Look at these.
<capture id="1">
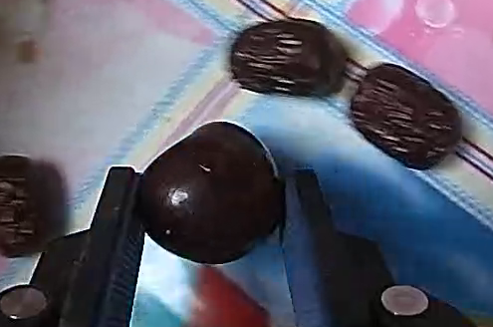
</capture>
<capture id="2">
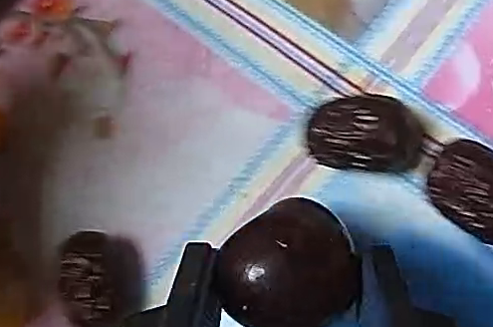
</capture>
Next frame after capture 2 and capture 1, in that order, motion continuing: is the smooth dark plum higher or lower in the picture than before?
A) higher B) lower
A)
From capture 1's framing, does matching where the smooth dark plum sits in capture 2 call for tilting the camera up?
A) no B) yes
B)
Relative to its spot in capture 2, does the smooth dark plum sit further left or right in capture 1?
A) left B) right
A)
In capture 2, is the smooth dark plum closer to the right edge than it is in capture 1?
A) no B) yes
B)
